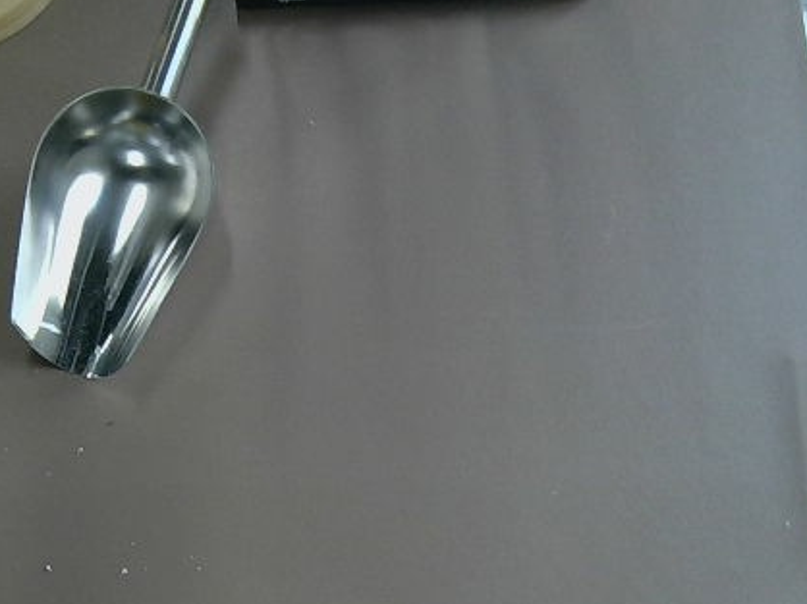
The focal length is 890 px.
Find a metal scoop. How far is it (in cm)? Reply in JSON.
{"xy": [122, 180], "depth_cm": 46.3}
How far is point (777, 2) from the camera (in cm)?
49.5
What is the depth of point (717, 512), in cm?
44.5
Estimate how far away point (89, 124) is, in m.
0.457
